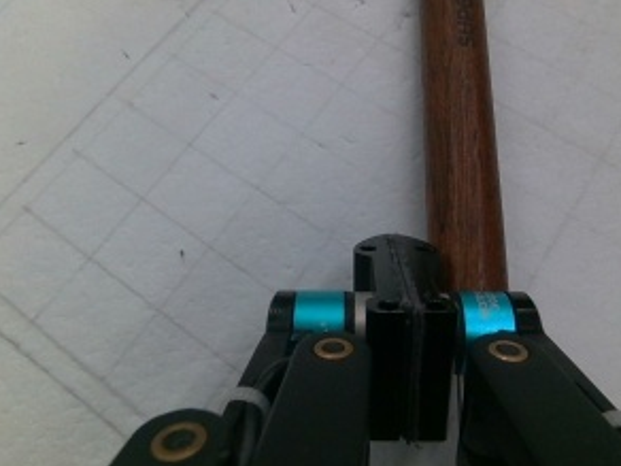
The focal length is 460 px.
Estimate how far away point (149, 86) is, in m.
0.132
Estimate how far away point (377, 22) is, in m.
0.139
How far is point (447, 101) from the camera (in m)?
0.098
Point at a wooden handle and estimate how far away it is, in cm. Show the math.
Pixel: (460, 143)
Endpoints: (427, 147), (494, 141)
Apparent size = √((494 - 427)² + (147 - 141)²) = 67 px
Actual size ≈ 1.4 cm
Depth = focal length · actual size / apparent size = 460 · 1.4 / 67 = 9.6 cm
